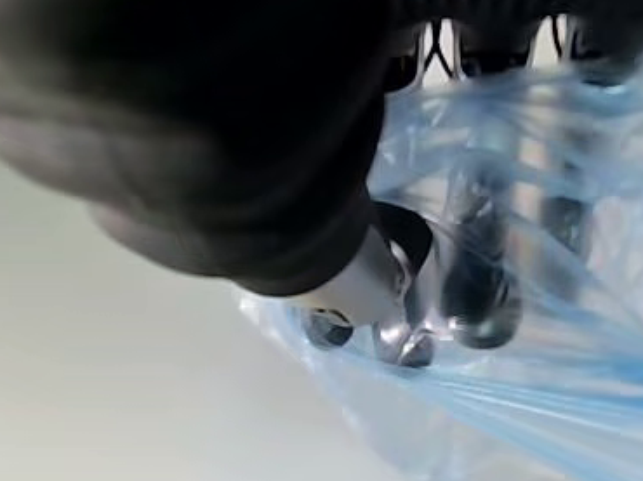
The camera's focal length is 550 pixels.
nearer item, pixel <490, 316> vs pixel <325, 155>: pixel <325, 155>
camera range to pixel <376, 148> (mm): 80
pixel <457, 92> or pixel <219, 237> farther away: pixel <457, 92>
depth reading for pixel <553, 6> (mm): 79
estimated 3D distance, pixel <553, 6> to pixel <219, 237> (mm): 57
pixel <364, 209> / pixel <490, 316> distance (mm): 51
